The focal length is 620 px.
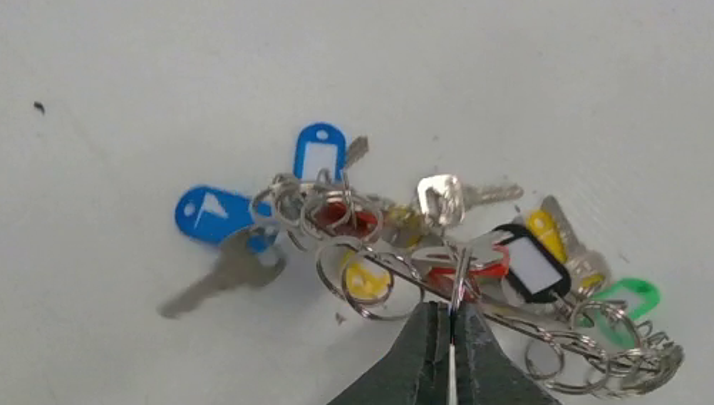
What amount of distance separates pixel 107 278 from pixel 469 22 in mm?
214

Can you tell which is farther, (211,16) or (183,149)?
(211,16)

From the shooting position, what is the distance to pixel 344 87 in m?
0.31

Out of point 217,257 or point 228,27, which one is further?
point 228,27

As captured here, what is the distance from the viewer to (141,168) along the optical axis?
28.0cm

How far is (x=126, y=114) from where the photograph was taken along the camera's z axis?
289 mm

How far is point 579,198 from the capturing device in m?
0.29

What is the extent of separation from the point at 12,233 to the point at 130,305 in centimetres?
5.4

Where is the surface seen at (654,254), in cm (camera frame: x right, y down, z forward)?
(14.6, 2.5, 28.6)

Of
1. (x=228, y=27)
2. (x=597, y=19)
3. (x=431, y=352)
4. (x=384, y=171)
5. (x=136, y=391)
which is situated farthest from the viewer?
(x=597, y=19)

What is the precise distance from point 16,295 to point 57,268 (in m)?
0.02

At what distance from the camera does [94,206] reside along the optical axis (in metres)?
0.27

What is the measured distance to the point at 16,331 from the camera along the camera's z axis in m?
0.25

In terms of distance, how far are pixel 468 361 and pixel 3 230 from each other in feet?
0.74

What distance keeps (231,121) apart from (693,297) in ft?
0.77

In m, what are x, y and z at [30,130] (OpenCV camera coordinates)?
(-0.133, -0.029, 0.283)

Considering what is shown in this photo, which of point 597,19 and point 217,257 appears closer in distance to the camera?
point 217,257

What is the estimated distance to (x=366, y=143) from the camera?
11.62 inches

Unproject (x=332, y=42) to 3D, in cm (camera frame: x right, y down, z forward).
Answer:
(-1.1, -7.9, 31.6)

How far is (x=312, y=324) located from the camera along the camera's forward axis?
0.26 metres

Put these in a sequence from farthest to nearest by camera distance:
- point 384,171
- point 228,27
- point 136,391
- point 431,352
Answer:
point 228,27 → point 384,171 → point 136,391 → point 431,352

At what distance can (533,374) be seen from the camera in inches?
10.08
